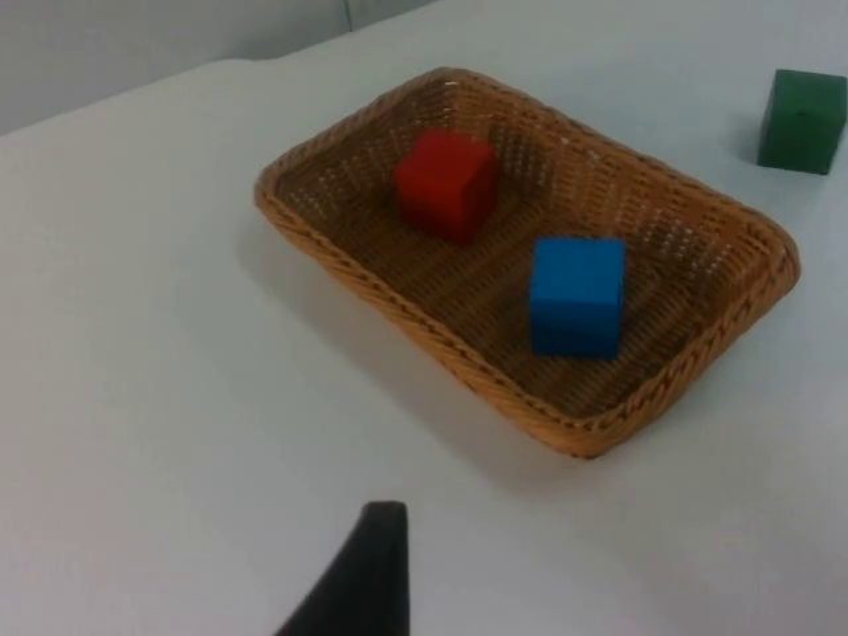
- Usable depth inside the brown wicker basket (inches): 2.2
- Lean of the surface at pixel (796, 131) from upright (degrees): 1
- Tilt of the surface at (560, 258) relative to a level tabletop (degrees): 1
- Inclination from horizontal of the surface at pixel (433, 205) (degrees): 88
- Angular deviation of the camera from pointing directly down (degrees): 41
